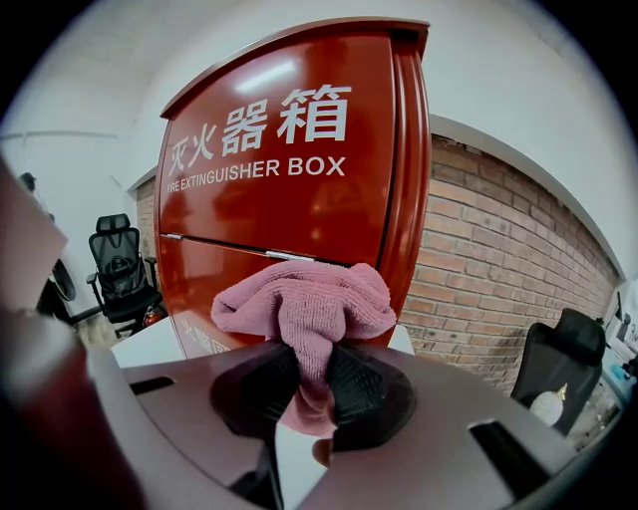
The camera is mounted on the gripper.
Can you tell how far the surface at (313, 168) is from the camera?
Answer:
82 mm
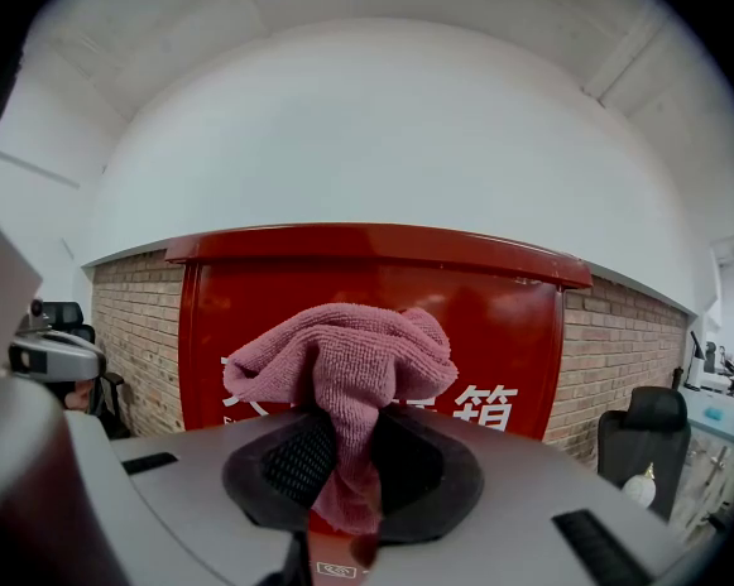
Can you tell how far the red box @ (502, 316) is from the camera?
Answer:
110 mm
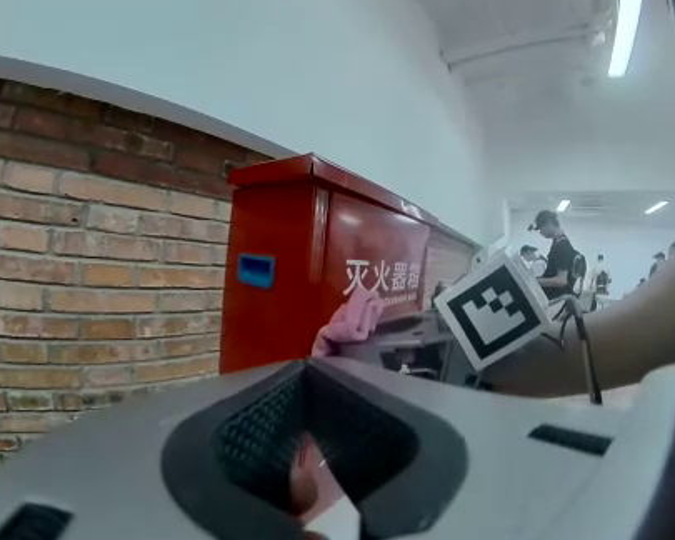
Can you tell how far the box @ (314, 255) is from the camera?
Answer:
254 mm
